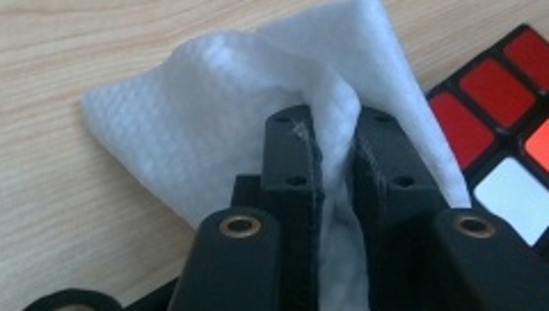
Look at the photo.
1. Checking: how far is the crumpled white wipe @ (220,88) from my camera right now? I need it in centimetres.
It's 8.8 cm away.
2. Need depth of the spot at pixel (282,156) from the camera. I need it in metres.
The depth is 0.071 m.
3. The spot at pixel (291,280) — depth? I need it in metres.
It's about 0.066 m away.
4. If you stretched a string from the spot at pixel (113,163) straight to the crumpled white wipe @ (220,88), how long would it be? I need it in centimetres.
I'd say 6.6 cm.
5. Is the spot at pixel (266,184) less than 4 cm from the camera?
no
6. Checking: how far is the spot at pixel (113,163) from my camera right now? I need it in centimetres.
I'd estimate 14.1 cm.
